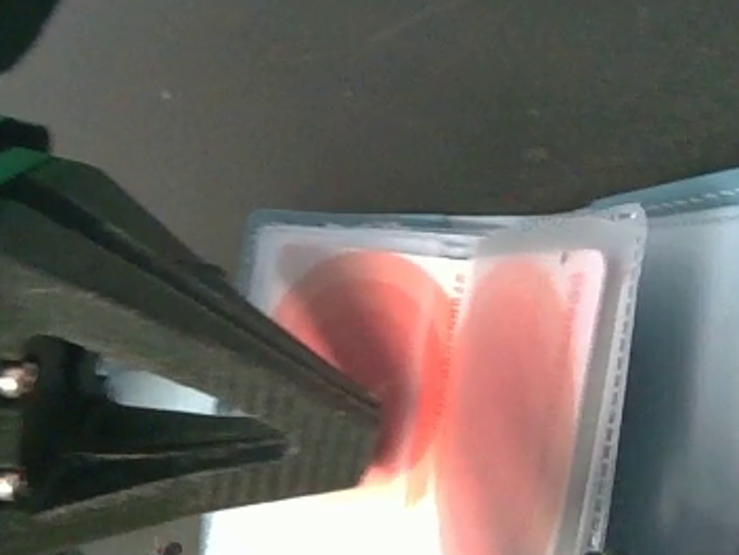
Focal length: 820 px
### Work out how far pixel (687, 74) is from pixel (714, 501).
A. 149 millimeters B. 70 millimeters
B

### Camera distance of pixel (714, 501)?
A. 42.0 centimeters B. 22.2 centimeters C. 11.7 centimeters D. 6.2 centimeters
C

